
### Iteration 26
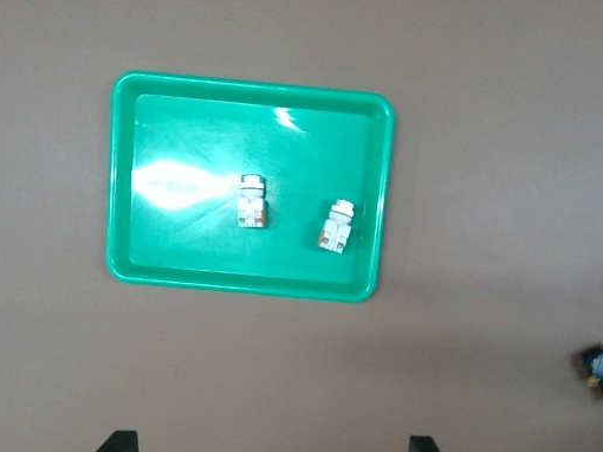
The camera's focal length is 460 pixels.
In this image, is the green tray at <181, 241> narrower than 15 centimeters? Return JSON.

{"estimate": false}


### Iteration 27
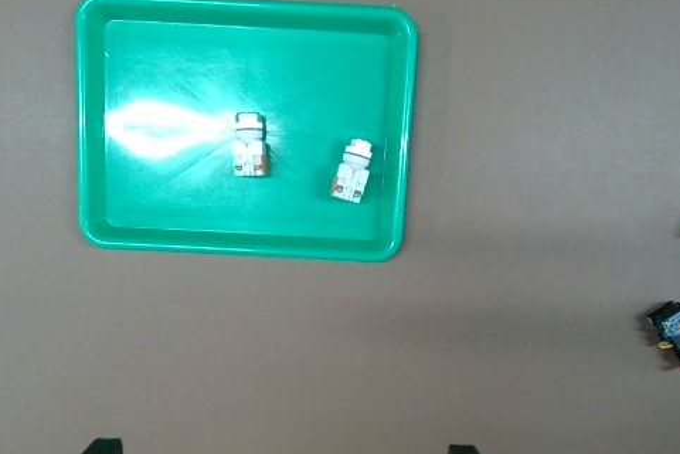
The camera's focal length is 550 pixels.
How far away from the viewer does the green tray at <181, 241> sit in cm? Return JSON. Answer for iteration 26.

{"estimate_cm": 58.8}

